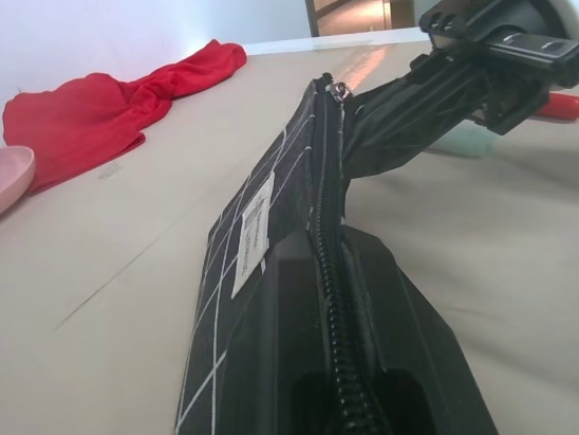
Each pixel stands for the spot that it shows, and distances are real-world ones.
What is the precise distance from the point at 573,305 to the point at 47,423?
0.764 ft

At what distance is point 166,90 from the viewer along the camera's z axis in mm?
576

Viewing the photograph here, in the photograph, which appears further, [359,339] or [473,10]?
[473,10]

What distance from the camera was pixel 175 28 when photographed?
76.7 centimetres

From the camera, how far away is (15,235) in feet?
1.166

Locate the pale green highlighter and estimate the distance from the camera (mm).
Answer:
[466, 142], 288 mm

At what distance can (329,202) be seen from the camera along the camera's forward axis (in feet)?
0.305

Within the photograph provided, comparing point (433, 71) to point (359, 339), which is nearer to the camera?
point (359, 339)

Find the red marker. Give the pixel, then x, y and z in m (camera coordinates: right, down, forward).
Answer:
[566, 106], at (0.198, -0.079, 0.294)

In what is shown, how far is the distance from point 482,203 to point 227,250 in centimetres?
15.5

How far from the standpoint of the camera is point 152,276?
25.7 cm

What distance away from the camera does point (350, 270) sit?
7.2 centimetres

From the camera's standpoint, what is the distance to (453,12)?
0.600 feet

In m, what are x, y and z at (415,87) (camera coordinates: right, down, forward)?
(0.054, -0.056, 0.179)

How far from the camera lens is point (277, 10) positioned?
1.003 metres

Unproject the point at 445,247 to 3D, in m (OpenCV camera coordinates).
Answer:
(0.080, 0.015, 0.214)

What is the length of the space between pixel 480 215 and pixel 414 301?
182mm

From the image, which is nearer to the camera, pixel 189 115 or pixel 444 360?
pixel 444 360

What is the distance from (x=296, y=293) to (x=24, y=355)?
223 mm
